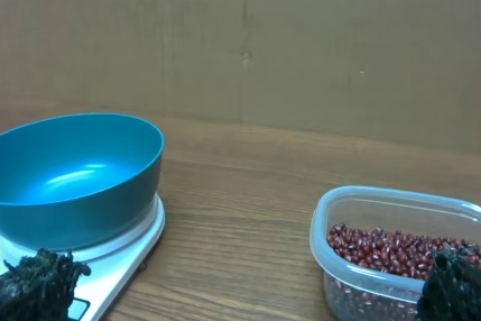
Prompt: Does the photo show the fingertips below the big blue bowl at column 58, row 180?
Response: Yes

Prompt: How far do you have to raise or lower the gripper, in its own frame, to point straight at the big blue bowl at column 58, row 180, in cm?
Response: Down 13.0 centimeters

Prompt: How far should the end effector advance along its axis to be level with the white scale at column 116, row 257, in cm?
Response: 17.2 centimeters

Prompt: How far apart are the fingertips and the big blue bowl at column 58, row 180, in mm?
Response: 360 millimeters

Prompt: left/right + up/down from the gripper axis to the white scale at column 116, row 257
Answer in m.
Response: Left 0.122 meters and down 0.155 meters

